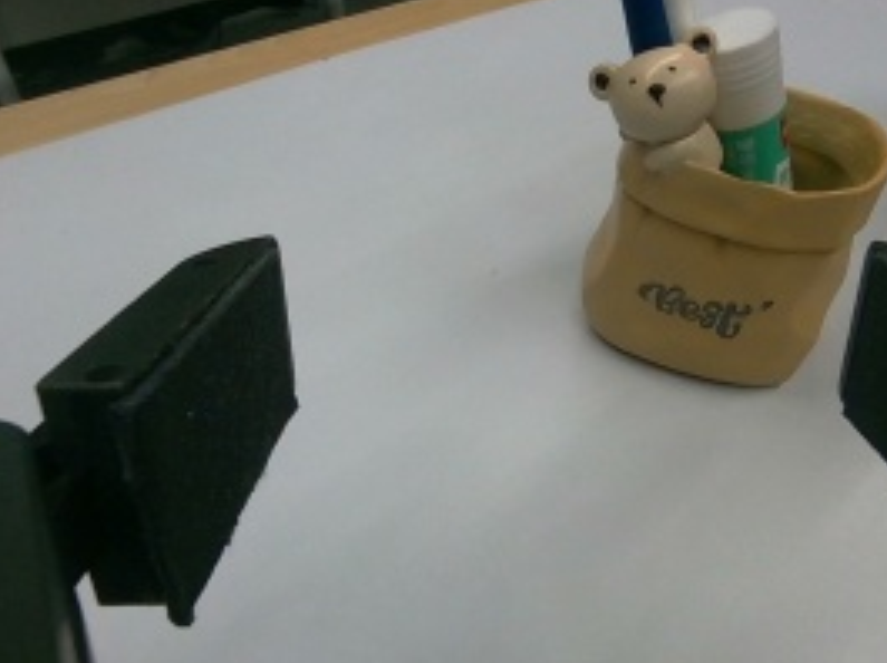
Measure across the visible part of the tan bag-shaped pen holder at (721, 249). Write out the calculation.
True size ≈ 7.1 cm
Edges: (619, 179), (841, 274)
Size in the image = sqrt((841 - 619)^2 + (274 - 179)^2) = 241 px
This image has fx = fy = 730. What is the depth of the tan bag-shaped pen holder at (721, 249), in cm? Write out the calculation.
Distance = focal length * true size / size in the image = 730 * 7.1 / 241 = 21.5 cm
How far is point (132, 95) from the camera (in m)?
0.423
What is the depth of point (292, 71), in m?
0.411
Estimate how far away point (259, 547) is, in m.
0.195
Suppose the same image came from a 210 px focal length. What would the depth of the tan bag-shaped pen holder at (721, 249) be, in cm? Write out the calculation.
Distance = focal length * true size / size in the image = 210 * 7.1 / 241 = 6.2 cm
